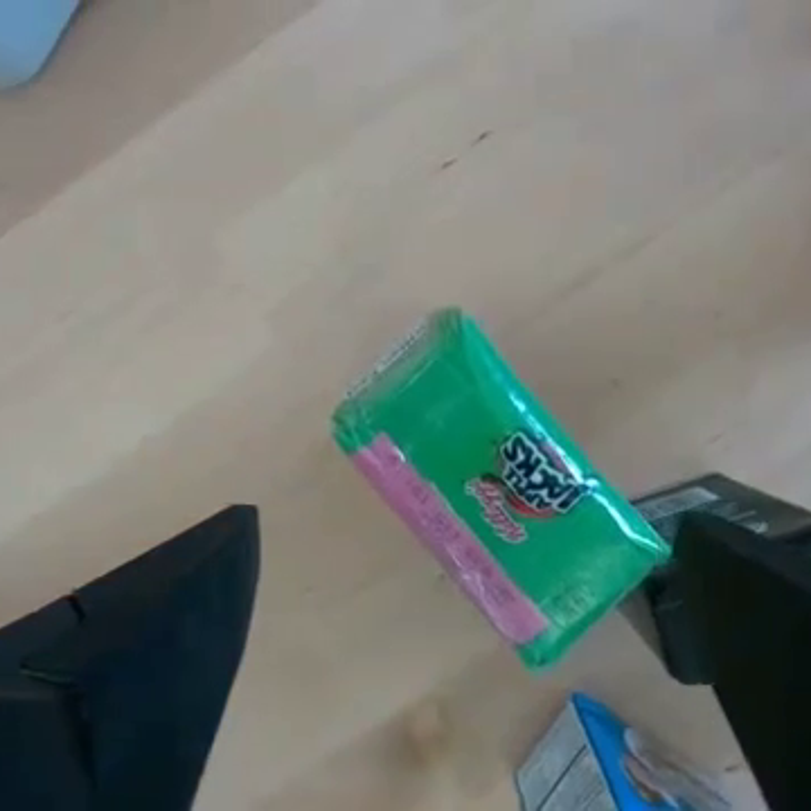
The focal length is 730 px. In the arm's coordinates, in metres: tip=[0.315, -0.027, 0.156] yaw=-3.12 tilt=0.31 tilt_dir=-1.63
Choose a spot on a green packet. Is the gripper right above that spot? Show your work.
Green packet: pixel (541, 541)
Spot straight below the gripper: (441, 499)
Offset right in the image ≈ 0.021 m
Offset up in the image ≈ -0.008 m
Image right, in the arm's axes = (cos(yaw), sin(yaw)) = (cos(-3.12), sin(-3.12)) = (-1.000, -0.022)
Image up, in the arm's axes = (-sin(yaw), cos(yaw)) = (0.022, -1.000)
Move = offset right × image right + offset up × image up = 0.021 × (-1.000, -0.022) + (-0.008) × (0.022, -1.000) = (-0.021, 0.008) m
Goal = tip + move = (0.315, -0.027) + (-0.021, 0.008) = (0.294, -0.019) m
Distance to move = √((-0.021)² + 0.008²) = 0.022 m
Lined up (within 0.02 m)? 0.022 ≥ 0.02, so no
